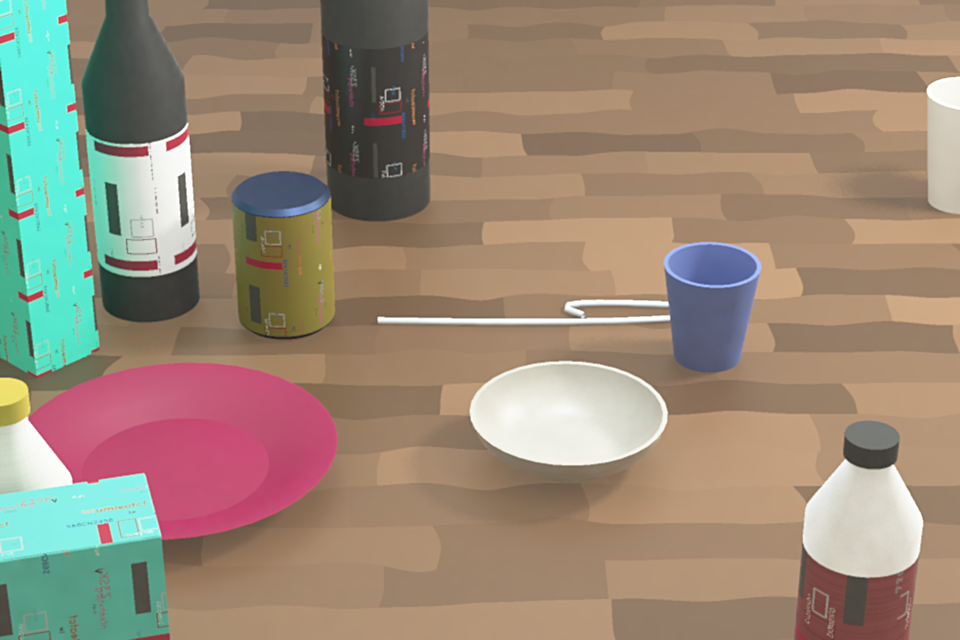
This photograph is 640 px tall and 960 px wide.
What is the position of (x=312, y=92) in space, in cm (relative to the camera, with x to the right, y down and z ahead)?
(-15.9, -21.6, 206.3)

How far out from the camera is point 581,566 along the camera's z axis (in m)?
1.396

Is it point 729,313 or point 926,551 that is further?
point 729,313

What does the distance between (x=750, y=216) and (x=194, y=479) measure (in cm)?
58.6

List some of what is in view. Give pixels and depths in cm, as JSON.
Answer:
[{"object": "cup", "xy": [710, 303], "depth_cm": 157.0}, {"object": "plate", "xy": [194, 441], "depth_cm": 151.8}]

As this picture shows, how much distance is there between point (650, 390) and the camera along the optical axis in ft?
4.988

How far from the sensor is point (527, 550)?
55.55 inches

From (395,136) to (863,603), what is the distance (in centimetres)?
71.3

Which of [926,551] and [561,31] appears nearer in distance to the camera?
[926,551]

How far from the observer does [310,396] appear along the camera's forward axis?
1.536 m

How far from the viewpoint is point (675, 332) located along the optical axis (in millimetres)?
1606

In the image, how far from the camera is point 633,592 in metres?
1.371

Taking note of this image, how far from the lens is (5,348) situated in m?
1.616

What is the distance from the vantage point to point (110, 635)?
1.164 metres

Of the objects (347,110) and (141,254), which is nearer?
(141,254)

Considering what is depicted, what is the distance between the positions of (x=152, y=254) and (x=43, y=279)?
0.103 meters

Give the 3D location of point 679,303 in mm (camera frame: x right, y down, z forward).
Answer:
(145, -12, 1584)

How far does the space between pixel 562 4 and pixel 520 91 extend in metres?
0.233
